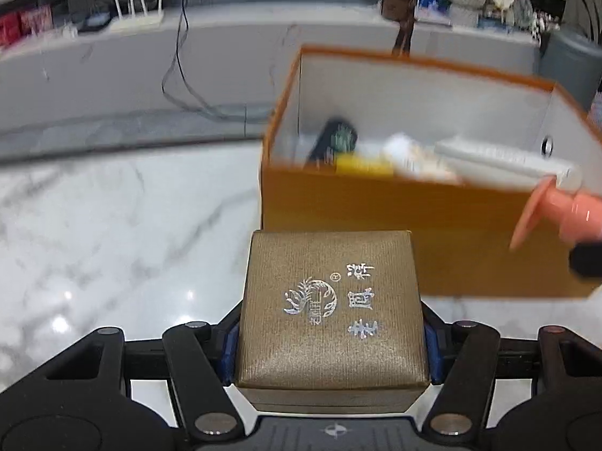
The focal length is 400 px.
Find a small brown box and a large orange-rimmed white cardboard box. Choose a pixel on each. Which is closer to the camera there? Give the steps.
Small brown box: pixel (331, 334), depth: about 10.9 cm
Large orange-rimmed white cardboard box: pixel (460, 227), depth: about 25.0 cm
Comparison: 10.9 < 25.0
Answer: small brown box
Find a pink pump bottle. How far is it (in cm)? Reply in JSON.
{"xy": [585, 217], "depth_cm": 15.1}
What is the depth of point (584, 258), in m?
0.145
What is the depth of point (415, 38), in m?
1.247
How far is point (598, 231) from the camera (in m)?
0.146
